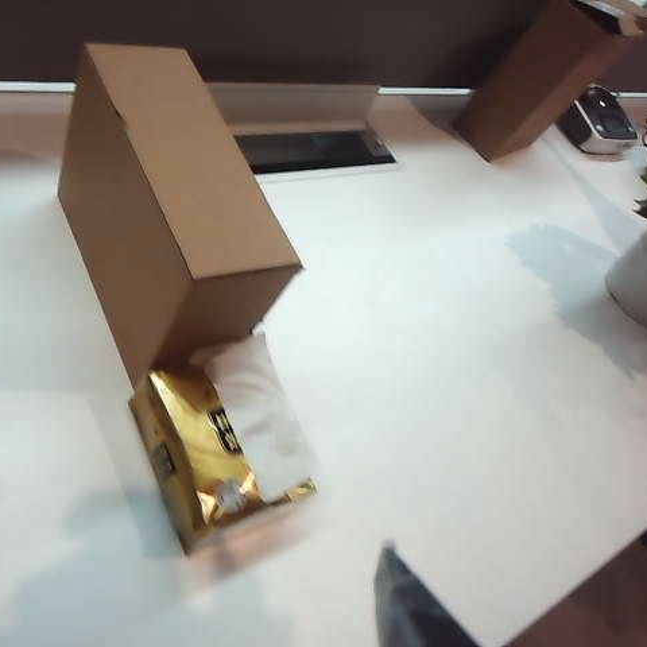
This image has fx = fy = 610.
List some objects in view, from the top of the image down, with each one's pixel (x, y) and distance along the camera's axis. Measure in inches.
- brown cardboard box: [570, 42], 33.9 in
- black white electronic device: [596, 123], 46.0 in
- brown cardboard box: [182, 250], 15.9 in
- gold tissue pack: [206, 481], 17.6 in

